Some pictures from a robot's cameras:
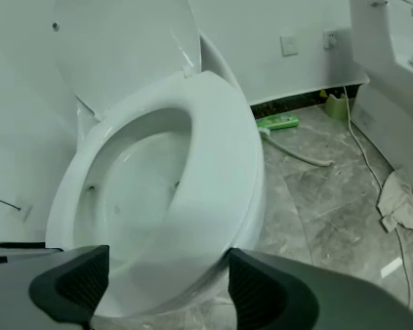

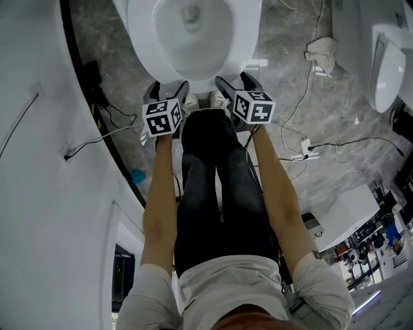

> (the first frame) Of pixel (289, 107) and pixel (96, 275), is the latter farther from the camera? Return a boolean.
False
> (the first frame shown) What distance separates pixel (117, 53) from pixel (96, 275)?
0.420 meters.
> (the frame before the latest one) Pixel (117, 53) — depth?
0.265 meters.
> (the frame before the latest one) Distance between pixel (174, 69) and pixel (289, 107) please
0.738 meters.
